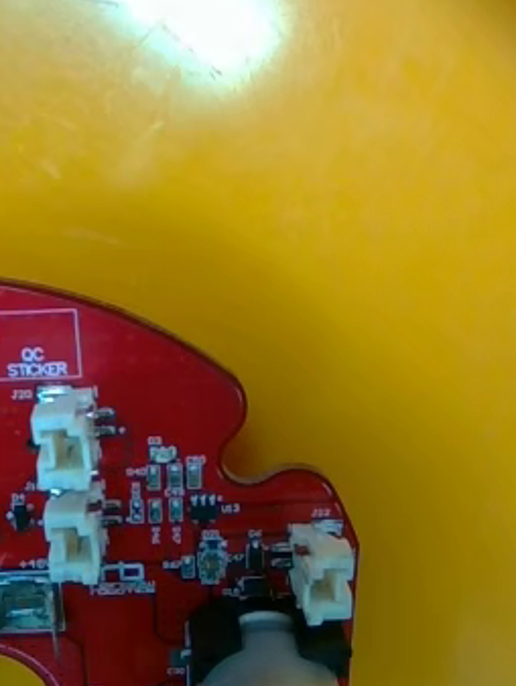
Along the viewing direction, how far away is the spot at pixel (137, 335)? Roughly 8.1 centimeters
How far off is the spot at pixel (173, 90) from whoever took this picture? Roughly 8.9 centimeters
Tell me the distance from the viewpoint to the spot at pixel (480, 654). Roughly 10.3 centimeters
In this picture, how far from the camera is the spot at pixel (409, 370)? Roughly 9.6 centimeters
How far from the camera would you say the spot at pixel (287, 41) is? Roughly 8.9 centimeters
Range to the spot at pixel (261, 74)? Roughly 8.9 centimeters
